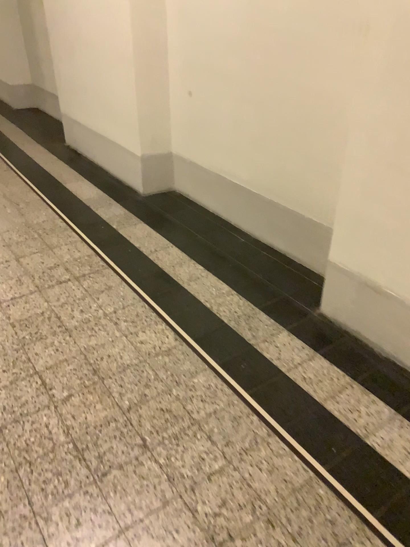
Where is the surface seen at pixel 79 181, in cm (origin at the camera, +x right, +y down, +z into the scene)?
(-105, -72, 381)

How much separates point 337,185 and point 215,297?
82cm

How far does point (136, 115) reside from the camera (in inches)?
127

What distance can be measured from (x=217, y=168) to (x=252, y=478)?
2.10m

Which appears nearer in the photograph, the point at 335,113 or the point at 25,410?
the point at 25,410

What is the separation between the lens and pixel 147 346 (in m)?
2.06

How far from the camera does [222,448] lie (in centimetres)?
159

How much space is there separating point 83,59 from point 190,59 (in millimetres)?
1294

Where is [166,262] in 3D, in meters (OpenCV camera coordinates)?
(-0.22, -0.03, 2.67)

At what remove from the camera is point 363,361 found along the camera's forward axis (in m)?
1.97

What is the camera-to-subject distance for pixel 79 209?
10.9ft

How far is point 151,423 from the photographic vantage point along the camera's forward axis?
1690mm

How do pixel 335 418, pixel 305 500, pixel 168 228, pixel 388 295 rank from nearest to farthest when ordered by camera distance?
pixel 305 500 < pixel 335 418 < pixel 388 295 < pixel 168 228

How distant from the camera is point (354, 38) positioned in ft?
6.31

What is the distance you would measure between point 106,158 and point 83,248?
1.42 metres

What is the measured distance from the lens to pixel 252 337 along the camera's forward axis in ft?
6.88

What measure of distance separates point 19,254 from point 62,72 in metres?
2.30

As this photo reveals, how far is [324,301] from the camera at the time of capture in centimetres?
221

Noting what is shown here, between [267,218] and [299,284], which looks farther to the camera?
[267,218]

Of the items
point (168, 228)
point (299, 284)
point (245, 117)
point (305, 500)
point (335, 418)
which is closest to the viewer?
point (305, 500)

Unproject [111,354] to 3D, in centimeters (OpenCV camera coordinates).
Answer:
(-41, 39, 201)

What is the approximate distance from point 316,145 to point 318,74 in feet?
1.07
